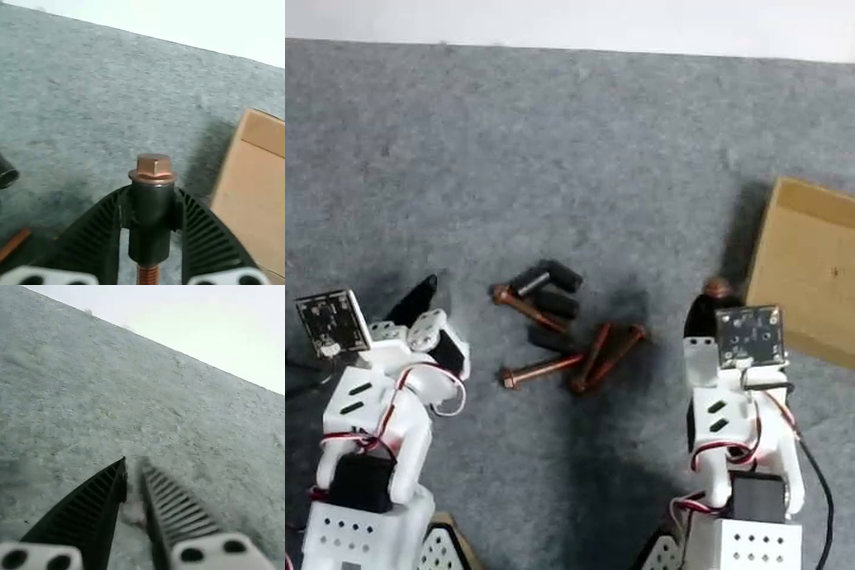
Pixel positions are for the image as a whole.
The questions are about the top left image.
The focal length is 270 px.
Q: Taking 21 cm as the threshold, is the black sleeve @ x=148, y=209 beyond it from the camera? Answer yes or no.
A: no
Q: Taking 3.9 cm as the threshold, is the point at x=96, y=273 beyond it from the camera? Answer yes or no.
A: yes
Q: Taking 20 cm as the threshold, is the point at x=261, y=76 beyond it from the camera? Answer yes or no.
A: yes
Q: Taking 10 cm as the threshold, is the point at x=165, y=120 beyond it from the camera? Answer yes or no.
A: yes
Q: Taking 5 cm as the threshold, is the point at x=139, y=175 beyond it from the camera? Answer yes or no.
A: yes
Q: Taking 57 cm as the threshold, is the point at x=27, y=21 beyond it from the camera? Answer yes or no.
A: no
